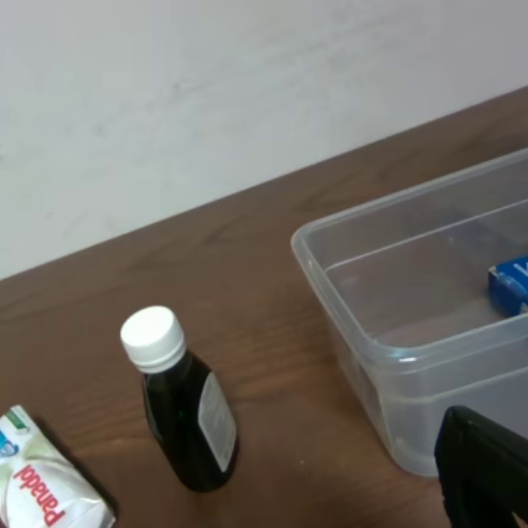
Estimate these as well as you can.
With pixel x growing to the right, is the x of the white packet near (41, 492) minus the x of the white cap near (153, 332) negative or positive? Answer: negative
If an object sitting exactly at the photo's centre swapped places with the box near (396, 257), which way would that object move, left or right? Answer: right
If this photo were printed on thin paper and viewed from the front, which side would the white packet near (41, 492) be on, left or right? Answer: left
